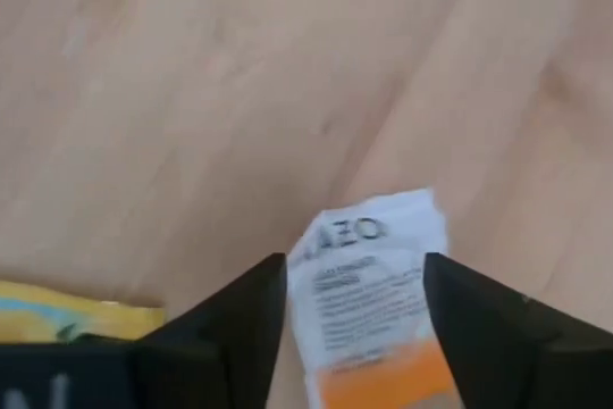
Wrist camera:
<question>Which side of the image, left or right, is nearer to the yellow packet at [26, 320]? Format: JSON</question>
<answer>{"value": "left"}</answer>
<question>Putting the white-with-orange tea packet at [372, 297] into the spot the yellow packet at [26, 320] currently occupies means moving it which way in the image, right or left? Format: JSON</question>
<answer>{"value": "left"}</answer>
